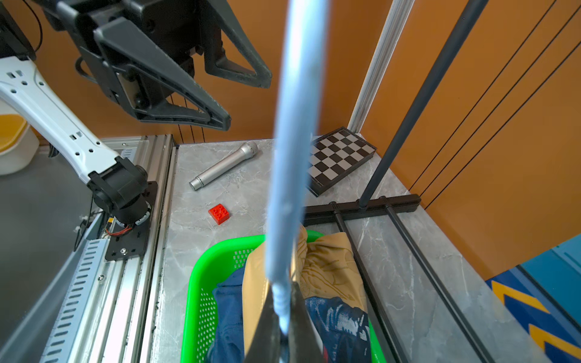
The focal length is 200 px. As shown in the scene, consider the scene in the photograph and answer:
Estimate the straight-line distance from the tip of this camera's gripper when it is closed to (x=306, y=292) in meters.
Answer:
0.234

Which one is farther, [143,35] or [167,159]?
[167,159]

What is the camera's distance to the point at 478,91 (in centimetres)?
46.8

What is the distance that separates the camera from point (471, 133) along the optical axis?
490mm

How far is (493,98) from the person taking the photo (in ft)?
1.454

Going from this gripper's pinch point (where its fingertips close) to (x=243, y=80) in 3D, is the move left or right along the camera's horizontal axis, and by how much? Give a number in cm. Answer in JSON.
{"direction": "left", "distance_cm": 3.8}

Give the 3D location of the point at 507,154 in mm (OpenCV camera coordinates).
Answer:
(474, -45, 432)

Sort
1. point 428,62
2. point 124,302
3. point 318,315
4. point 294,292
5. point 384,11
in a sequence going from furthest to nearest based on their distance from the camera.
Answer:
point 384,11
point 428,62
point 124,302
point 318,315
point 294,292

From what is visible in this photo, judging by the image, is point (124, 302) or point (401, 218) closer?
point (124, 302)

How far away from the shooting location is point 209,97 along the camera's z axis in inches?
5.25

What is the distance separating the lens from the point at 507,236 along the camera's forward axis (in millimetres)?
446

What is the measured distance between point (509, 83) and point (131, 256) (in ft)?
2.775

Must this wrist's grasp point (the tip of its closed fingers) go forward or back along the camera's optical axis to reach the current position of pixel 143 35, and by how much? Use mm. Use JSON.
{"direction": "forward", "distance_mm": 27}

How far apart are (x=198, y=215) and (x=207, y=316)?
0.243m

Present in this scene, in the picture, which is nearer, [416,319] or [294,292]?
[294,292]

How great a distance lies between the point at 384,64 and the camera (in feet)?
2.317

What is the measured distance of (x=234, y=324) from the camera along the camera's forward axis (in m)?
0.255

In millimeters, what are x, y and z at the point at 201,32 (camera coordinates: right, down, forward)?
(-72, -118, 178)

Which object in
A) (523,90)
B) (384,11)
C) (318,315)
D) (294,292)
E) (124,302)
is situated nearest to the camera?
(294,292)

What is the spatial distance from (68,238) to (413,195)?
854mm

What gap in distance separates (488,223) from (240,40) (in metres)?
0.636

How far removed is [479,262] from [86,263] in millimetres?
884

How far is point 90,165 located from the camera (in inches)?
14.16

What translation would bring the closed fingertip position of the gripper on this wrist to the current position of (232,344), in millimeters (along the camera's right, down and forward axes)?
(-67, 150, 167)

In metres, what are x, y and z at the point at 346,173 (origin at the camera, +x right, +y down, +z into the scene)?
(0.200, -0.011, 0.650)

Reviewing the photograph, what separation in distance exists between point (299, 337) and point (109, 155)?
18.52 inches

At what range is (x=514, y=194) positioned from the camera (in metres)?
0.428
